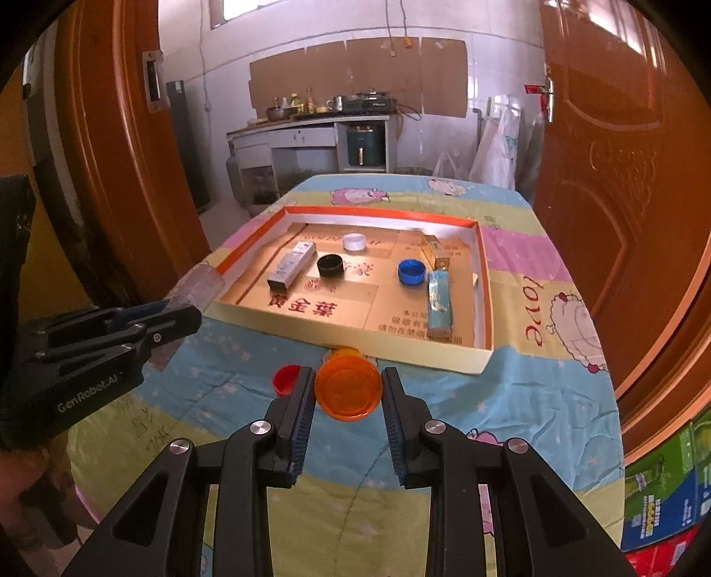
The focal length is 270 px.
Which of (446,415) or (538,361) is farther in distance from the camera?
(538,361)

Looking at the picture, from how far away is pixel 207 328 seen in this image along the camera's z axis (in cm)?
26.8

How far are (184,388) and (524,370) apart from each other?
0.307m

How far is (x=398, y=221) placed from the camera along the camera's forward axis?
0.376 m

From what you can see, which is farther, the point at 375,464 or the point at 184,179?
the point at 184,179

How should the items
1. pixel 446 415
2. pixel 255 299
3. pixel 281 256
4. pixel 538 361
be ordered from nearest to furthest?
pixel 446 415 → pixel 538 361 → pixel 255 299 → pixel 281 256

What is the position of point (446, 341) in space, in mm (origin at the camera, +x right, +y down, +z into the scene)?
(85, 33, 232)

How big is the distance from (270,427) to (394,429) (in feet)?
0.129

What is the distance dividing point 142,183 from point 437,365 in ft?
1.294

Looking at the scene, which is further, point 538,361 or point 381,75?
point 381,75

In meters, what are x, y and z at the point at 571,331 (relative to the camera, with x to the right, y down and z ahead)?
(0.235, 0.030, 0.222)

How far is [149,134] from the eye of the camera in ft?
0.750

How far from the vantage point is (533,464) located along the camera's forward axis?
0.168 feet

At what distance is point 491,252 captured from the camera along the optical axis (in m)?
0.337

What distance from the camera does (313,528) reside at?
129 mm

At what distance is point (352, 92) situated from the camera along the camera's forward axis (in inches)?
65.04

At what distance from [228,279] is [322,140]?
1590mm

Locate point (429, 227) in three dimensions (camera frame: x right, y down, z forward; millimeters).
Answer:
(110, -107, 364)

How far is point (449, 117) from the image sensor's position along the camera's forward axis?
62.18 inches

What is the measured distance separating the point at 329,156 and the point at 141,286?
189.9cm

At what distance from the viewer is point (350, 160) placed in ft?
5.508

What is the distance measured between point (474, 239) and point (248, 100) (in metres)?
2.557

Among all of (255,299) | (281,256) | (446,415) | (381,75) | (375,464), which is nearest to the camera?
(375,464)
